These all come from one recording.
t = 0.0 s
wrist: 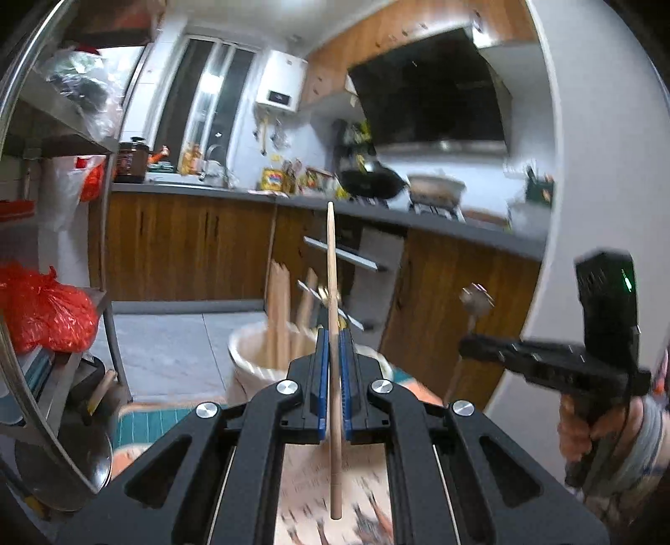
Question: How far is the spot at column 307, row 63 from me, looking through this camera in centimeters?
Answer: Approximately 165.2 centimeters.

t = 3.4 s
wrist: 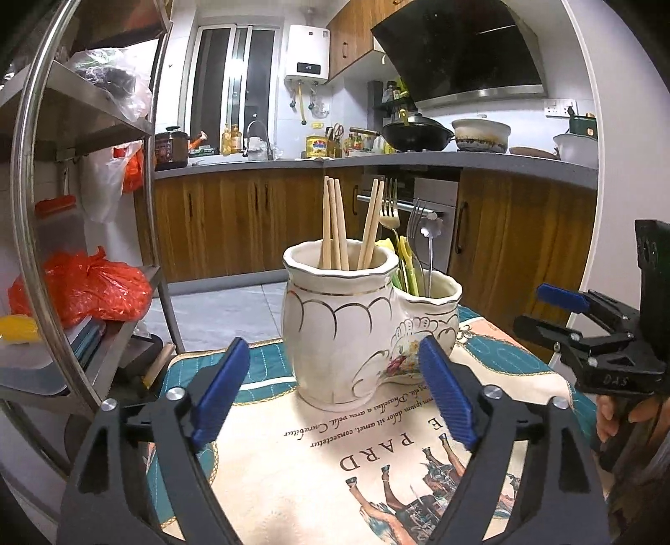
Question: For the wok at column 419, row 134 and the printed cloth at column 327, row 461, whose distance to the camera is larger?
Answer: The wok.

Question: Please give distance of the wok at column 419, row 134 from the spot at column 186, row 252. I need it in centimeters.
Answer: Approximately 142.9 centimeters.

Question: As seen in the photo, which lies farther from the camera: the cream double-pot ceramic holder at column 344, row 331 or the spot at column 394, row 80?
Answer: The spot at column 394, row 80.

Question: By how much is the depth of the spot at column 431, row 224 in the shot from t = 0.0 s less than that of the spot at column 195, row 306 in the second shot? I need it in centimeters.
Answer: 72.1 centimeters.

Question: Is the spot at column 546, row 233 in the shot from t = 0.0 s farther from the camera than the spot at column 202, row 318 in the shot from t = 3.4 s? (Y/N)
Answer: N.

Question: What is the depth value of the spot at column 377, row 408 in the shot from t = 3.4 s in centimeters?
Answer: Approximately 20.8 centimeters.

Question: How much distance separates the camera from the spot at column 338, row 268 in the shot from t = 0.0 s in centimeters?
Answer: Approximately 101.8 centimeters.

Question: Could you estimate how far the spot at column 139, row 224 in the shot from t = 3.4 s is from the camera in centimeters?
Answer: Approximately 120.1 centimeters.

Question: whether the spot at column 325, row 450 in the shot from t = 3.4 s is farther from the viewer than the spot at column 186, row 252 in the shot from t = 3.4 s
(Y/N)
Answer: N.

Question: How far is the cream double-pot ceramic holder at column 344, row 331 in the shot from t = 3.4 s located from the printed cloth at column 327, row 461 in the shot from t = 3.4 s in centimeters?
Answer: Approximately 10.3 centimeters.

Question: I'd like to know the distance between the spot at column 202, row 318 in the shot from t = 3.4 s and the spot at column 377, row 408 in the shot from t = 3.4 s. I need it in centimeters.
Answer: Approximately 127.7 centimeters.

